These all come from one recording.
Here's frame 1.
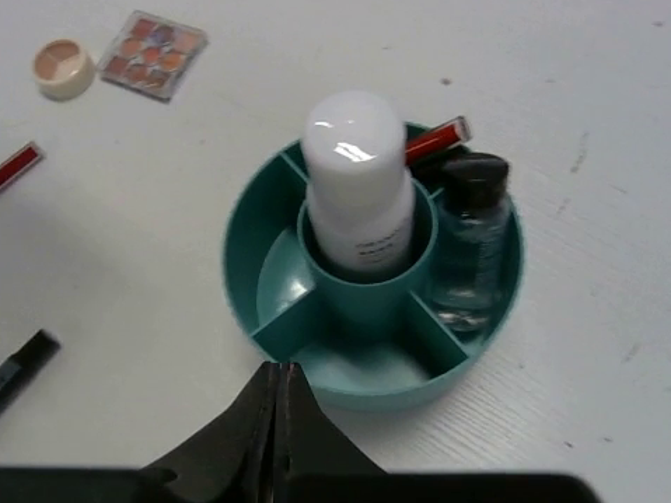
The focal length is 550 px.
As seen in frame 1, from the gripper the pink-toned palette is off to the left.
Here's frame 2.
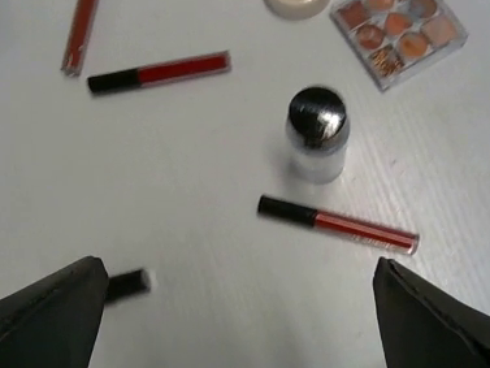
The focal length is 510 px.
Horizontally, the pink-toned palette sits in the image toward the right.
